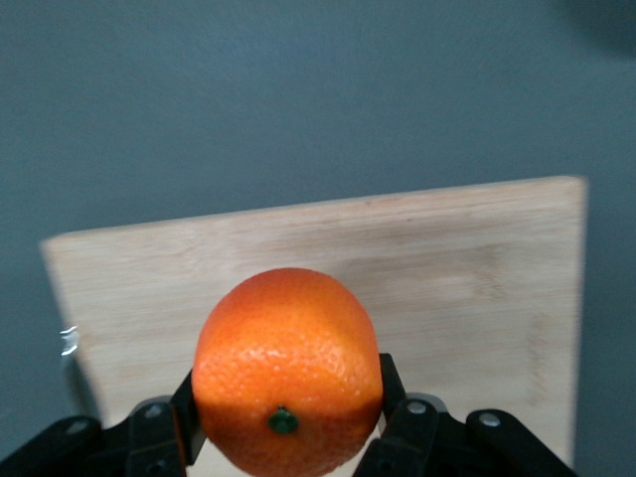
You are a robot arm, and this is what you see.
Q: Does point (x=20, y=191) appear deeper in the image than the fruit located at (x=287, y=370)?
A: Yes
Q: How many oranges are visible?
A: Just one
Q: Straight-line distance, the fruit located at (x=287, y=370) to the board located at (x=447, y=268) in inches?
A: 6.1 in
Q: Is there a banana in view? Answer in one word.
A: No
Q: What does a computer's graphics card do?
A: It processes and produces the images shown on a display.
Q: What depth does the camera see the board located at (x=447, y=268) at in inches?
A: 9.4 in
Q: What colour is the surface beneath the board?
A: Dull blue-grey
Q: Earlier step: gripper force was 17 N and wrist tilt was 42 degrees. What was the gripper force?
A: 17 N
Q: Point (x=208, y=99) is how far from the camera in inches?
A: 9.0 in
